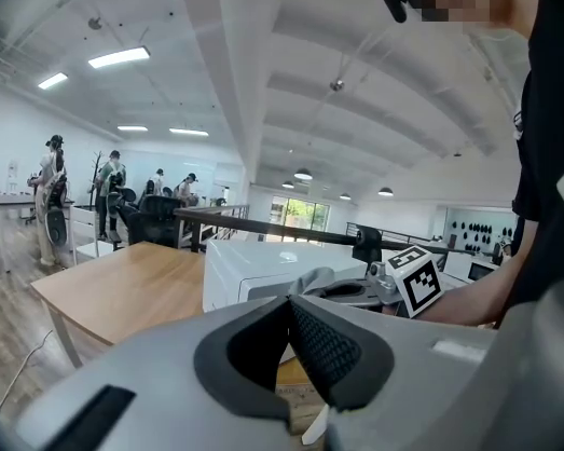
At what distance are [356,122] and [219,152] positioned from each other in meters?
4.374

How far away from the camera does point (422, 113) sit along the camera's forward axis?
2.463m

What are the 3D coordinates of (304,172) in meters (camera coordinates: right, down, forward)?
(0.645, -1.533, 4.507)

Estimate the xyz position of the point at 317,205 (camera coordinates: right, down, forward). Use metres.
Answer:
(1.304, -0.728, 5.874)

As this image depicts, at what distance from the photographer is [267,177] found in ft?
19.686

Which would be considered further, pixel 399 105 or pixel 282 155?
pixel 282 155

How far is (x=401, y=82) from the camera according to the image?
1.712 meters

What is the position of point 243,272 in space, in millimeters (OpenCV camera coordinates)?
(-77, 93, 316)

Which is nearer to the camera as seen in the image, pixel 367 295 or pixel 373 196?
pixel 367 295

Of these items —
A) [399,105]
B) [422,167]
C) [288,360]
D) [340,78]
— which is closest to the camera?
[288,360]

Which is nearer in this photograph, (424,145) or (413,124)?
(413,124)

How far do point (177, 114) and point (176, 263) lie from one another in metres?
5.707

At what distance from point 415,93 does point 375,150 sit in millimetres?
2550

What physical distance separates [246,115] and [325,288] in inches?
103.71

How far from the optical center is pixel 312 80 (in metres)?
2.538

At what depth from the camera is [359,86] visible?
238.7cm

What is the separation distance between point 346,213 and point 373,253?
4.971 m

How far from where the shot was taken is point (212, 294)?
420mm

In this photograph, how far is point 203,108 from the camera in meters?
3.873

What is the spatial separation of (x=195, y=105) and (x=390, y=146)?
6028mm

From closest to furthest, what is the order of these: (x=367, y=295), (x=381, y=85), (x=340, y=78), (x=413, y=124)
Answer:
1. (x=367, y=295)
2. (x=340, y=78)
3. (x=381, y=85)
4. (x=413, y=124)

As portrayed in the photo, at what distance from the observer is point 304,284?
241 millimetres

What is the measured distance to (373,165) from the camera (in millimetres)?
5269
